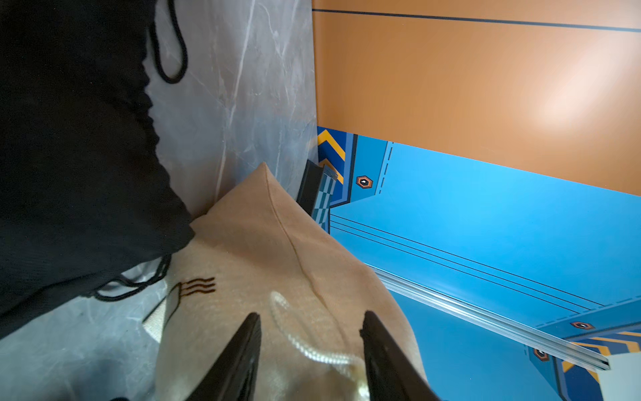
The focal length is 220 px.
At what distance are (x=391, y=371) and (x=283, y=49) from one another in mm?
309

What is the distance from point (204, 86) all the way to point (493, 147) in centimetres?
45.5

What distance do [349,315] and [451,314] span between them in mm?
899

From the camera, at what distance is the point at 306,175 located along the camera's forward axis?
0.46 m

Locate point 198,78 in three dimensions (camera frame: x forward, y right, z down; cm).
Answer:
(17.8, -9.2, -8.8)

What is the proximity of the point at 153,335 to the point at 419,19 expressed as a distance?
46.7cm

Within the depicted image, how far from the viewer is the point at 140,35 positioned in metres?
0.12

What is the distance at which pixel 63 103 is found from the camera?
0.08 m

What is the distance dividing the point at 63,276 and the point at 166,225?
0.06 m

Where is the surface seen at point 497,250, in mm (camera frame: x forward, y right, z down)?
(570, 469, 128)

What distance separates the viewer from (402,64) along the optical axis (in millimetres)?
362

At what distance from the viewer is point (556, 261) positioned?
1.707 ft

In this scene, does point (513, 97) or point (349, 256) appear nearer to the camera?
point (349, 256)

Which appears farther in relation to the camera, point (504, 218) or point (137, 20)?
point (504, 218)

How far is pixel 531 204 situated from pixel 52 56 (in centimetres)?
64.5

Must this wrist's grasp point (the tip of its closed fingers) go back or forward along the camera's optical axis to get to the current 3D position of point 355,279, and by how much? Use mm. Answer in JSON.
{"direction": "forward", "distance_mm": 71}

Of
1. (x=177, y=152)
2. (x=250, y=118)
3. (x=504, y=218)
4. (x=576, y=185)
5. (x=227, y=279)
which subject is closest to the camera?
(x=227, y=279)

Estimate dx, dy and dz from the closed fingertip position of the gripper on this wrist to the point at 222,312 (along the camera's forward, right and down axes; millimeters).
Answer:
(43, -56, 16)

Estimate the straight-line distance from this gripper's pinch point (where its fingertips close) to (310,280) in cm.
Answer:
6.5

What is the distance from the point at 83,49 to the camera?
0.10m

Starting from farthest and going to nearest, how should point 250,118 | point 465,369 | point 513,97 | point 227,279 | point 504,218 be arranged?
point 465,369 → point 504,218 → point 513,97 → point 250,118 → point 227,279

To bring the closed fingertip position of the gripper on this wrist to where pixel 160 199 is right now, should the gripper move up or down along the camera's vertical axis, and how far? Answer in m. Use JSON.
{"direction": "up", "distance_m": 0.049}

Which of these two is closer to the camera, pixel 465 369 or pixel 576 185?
pixel 576 185

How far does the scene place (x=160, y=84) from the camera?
0.15 m

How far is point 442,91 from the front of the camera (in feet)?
1.20

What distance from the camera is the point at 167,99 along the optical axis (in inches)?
6.31

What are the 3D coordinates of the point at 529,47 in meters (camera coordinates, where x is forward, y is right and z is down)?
(0.289, 0.279, -0.181)
